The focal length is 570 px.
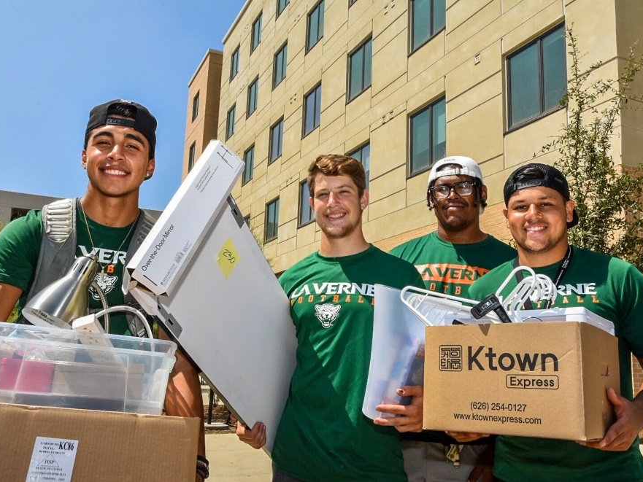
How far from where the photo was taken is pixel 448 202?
3531 millimetres

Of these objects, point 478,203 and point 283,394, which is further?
point 478,203

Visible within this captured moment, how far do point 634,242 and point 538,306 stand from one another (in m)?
3.86

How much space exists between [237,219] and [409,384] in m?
0.97

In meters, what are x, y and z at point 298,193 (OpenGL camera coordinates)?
(-0.72, 1.47, -17.83)

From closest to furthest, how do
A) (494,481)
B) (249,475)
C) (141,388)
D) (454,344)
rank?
(141,388)
(454,344)
(494,481)
(249,475)

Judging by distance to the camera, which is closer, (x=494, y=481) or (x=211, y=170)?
(x=211, y=170)

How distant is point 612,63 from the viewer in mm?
8395

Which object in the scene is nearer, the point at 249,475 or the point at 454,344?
the point at 454,344

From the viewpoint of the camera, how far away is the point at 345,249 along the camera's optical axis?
9.60 feet

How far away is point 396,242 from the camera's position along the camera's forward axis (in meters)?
12.7

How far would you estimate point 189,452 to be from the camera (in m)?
1.59

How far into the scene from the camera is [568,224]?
8.90 feet

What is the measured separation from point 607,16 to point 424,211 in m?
4.78

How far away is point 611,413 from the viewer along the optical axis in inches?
78.3

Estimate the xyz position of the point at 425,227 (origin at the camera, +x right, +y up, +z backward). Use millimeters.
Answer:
(2132, 285, -11762)

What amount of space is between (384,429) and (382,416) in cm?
28

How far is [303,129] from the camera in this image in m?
18.0

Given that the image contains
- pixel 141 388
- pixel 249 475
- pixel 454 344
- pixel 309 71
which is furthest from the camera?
pixel 309 71

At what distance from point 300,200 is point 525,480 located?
15.7 metres

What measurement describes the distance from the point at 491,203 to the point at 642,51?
3309mm

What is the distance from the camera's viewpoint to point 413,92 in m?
12.8

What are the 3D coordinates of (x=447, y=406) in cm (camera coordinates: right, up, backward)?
(45, -59, -202)
